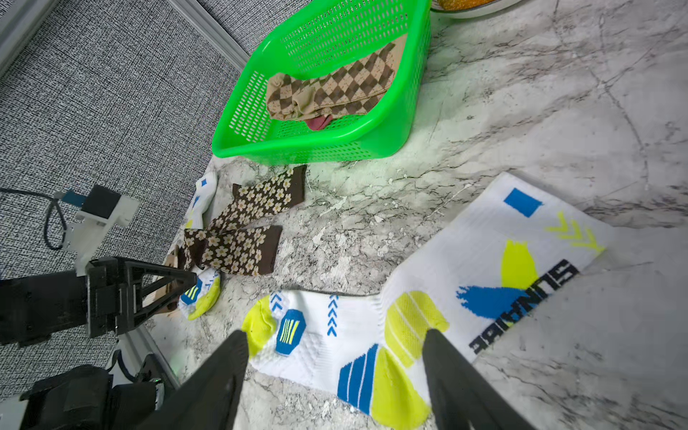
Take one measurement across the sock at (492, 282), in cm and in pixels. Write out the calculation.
Physical size ≈ 30.2 cm
Edges: (300, 383), (605, 224)
Size in the image = sqrt((605 - 300)^2 + (383 - 224)^2) = 344 px
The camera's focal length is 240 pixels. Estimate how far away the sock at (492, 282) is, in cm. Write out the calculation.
Distance from the camera = focal length * physical size / size in the image = 240 * 30.2 / 344 = 21.1 cm
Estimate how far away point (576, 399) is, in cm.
15.4
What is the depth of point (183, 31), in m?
0.674
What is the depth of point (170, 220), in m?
0.683
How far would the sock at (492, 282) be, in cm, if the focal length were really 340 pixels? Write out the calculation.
Distance from the camera = focal length * physical size / size in the image = 340 * 30.2 / 344 = 29.8 cm
